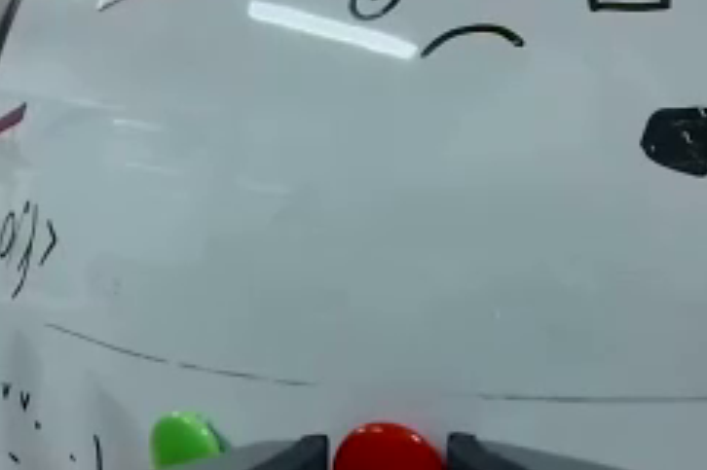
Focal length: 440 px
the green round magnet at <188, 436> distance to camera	12.1 cm
